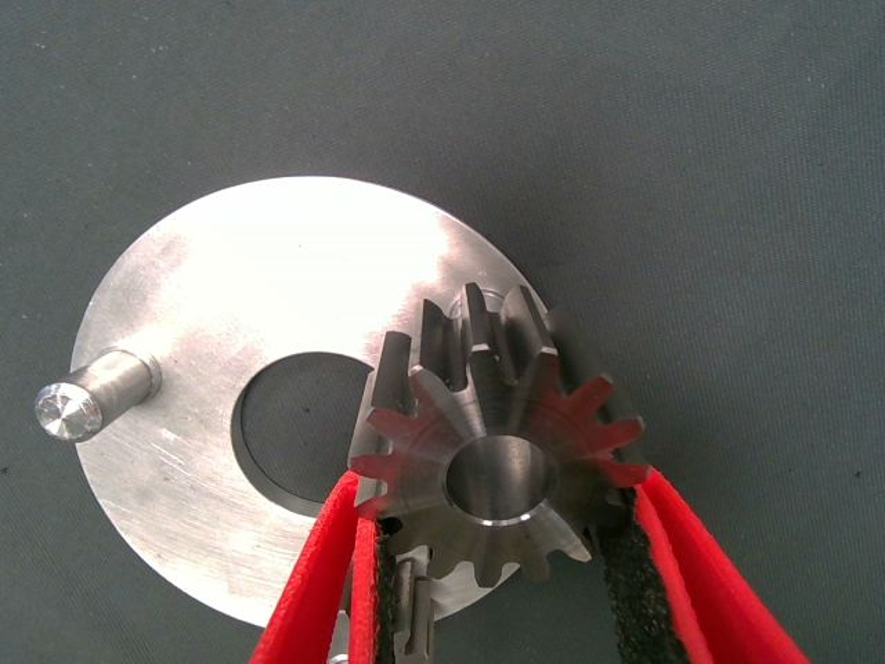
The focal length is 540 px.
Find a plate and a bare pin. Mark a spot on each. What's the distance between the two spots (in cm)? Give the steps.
Plate: at (275, 264), depth ≈ 13.3 cm
Bare pin: at (96, 393), depth ≈ 11.8 cm
Offset in the image plane ≈ 4.7 cm
Depth offset = 13.3 − 11.8 = 1.5 cm
Straight-line distance = √(offset in the image plane² + depth offset²) = √(4.7² + 1.5²) = 4.9 cm
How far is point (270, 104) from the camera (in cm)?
12.8
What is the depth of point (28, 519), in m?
0.163
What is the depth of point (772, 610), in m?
0.174
